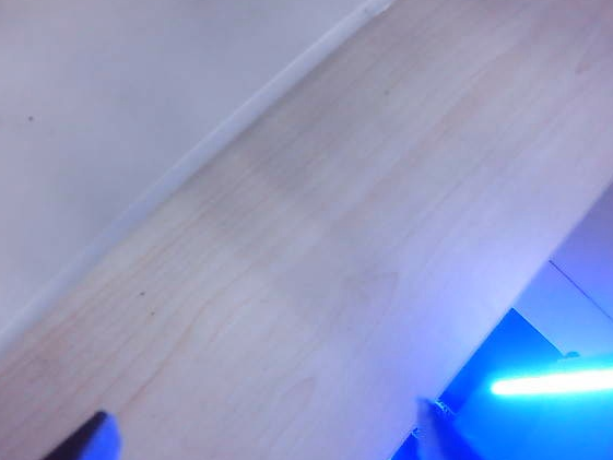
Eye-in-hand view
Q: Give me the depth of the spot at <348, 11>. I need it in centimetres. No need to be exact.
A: 22
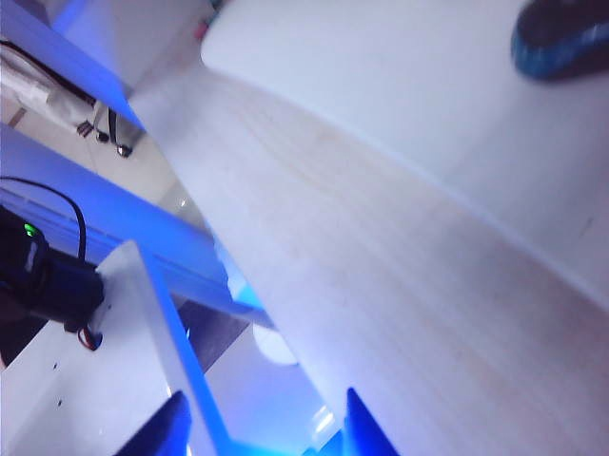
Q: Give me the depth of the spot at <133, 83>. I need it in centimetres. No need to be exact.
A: 71
